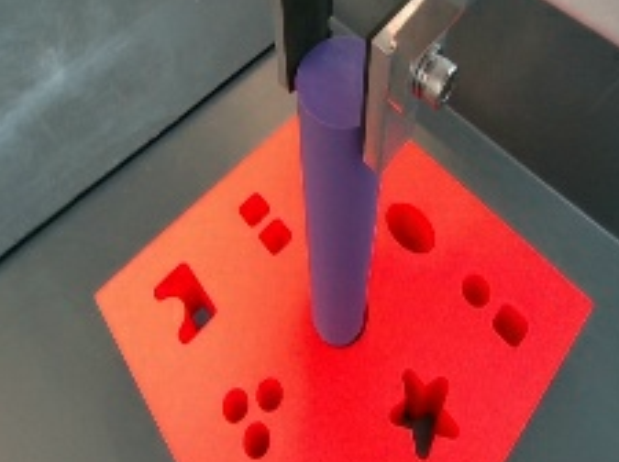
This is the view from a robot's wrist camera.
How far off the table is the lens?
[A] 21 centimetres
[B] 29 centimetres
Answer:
[B]
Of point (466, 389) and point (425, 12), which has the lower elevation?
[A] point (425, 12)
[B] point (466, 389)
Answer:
[B]
